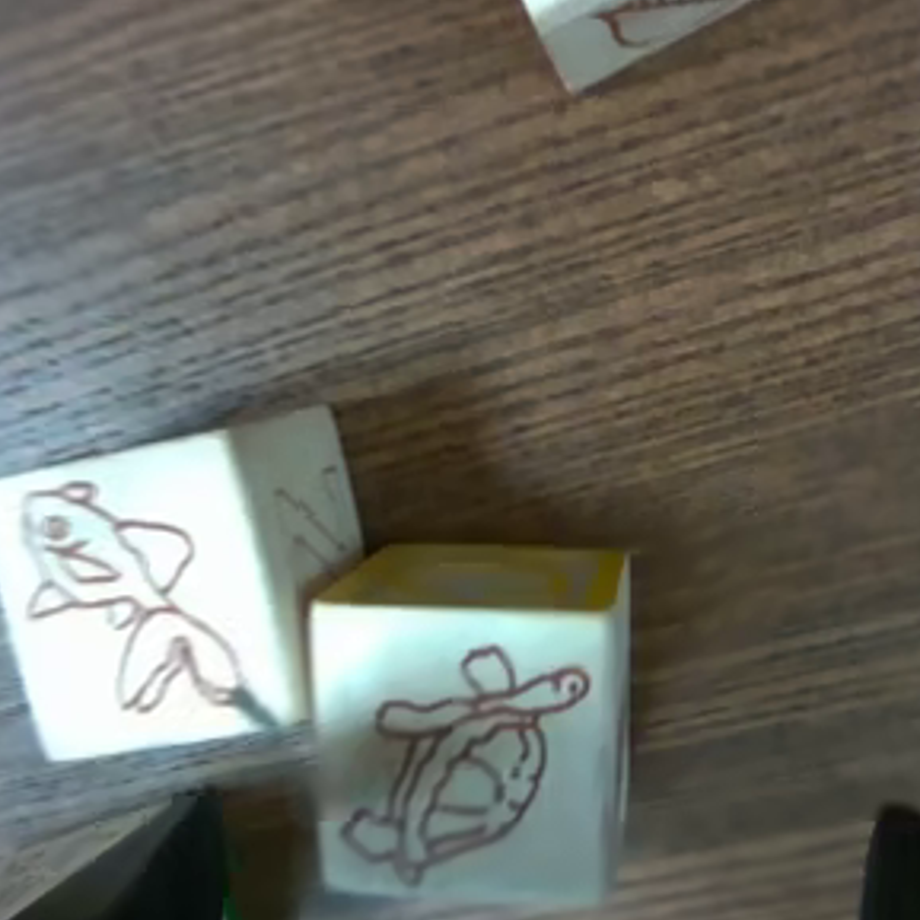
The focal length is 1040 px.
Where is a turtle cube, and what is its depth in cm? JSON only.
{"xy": [472, 635], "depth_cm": 9.9}
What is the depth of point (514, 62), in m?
0.120
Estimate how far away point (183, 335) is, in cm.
13.0
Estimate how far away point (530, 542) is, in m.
0.128
